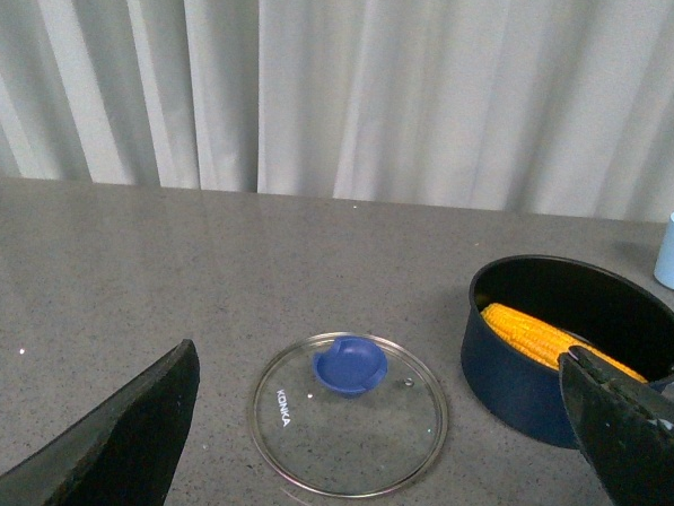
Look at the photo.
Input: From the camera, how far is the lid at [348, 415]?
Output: 37.8 cm
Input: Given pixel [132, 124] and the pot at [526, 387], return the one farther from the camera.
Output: pixel [132, 124]
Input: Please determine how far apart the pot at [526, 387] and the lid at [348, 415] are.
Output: 14.4 cm
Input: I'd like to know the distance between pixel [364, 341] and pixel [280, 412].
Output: 9.3 cm
